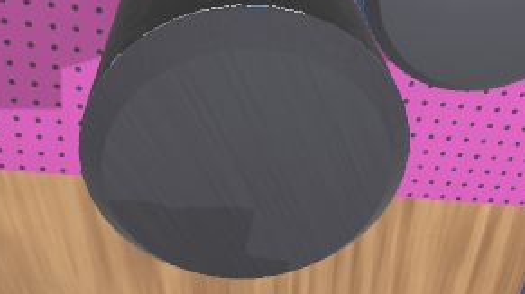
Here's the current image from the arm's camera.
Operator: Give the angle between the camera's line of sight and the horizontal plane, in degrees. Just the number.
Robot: 55
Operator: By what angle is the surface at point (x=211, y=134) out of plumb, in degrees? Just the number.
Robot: 90
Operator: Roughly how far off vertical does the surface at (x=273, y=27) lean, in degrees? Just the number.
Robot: 45
